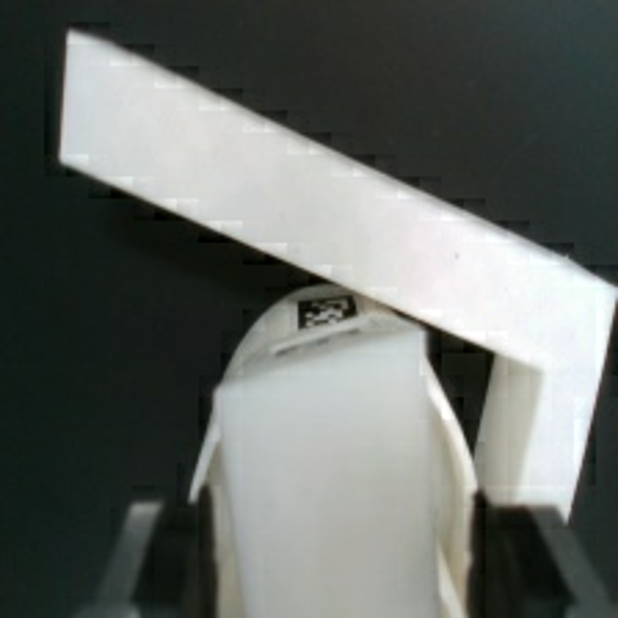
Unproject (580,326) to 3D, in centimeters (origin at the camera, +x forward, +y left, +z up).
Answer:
(13.9, -8.5, -0.4)

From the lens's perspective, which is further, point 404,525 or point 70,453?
point 70,453

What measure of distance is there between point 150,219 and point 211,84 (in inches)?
1.38

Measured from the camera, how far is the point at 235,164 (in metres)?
0.13

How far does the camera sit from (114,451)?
0.17 metres

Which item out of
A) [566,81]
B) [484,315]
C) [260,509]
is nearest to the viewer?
[260,509]

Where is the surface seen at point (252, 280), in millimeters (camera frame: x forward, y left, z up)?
(162, 23, 5)

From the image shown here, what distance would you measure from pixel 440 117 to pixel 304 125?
49 mm

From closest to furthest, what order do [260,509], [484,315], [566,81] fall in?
[260,509]
[484,315]
[566,81]

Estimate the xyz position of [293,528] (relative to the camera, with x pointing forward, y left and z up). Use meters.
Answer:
(0.095, 0.004, -0.027)

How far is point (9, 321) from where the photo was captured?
15.9 centimetres

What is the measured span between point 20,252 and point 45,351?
0.02 m

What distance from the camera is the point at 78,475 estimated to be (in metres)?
0.17

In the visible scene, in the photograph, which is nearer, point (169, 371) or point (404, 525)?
point (404, 525)

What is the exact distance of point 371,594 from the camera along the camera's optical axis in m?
0.10

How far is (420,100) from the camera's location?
0.16m

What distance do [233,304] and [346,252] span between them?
5.2 cm

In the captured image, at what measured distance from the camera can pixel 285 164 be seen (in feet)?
0.41

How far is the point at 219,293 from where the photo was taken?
0.16 meters

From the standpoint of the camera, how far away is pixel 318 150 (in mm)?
127

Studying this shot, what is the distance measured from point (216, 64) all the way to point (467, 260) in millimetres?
91

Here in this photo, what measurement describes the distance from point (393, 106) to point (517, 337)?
6.1 centimetres
